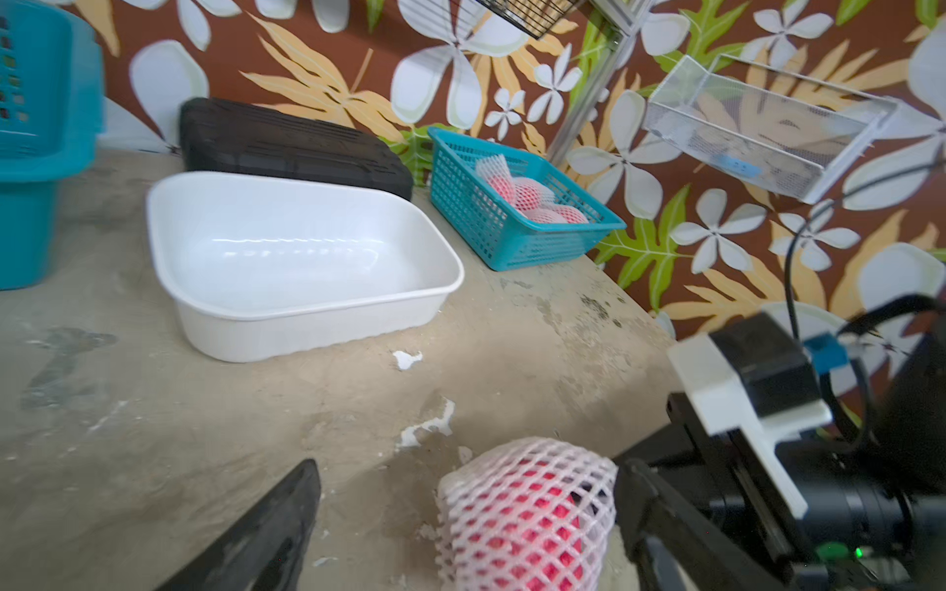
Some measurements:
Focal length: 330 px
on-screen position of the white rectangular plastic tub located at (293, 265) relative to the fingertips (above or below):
Above.
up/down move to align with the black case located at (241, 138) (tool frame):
Up 6.6 cm.
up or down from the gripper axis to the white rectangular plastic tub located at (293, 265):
Down.
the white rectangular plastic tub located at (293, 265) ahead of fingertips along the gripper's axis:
25.0 cm.
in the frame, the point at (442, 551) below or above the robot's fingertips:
Below.
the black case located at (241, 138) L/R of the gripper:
Left.
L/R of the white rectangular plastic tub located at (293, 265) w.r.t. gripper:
Left.
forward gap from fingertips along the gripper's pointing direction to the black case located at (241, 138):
30.5 cm.
